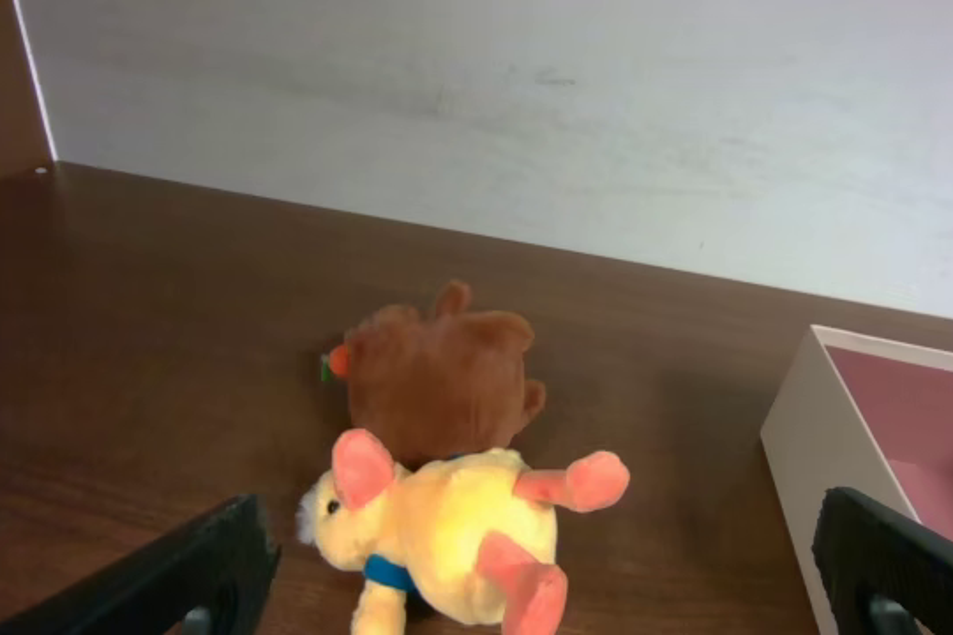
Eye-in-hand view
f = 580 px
Determine, in the wrist camera frame, whether the TCP must shift up or down to point straight at the yellow plush @ x=445, y=530.
down
Relative to the hand, does the yellow plush @ x=445, y=530 fall on the left or right?
left
How deep is the yellow plush @ x=445, y=530 relative to the fingertips, in the gripper's pointing direction in inches?
about 3.6 in
How much distance separates the camera from the brown plush @ x=445, y=399 in inches?
about 11.4 in
For alignment with the brown plush @ x=445, y=399, is a left correction of the hand required?
yep
